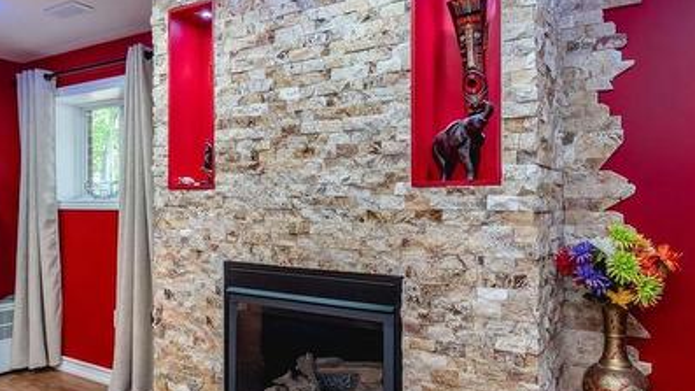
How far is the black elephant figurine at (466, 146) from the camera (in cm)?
198.2
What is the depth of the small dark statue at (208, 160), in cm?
267.2
